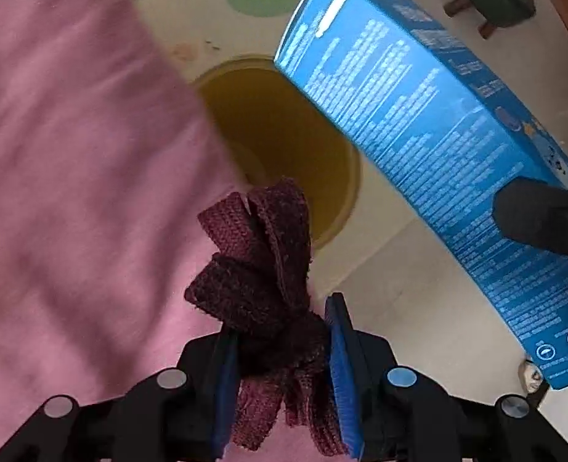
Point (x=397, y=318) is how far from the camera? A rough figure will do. 91 cm
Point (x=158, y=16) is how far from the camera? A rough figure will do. 70 cm
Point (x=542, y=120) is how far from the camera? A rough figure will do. 128 cm
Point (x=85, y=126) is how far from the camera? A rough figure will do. 18 cm
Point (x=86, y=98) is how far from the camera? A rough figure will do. 18 cm
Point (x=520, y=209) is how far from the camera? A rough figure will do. 9 cm
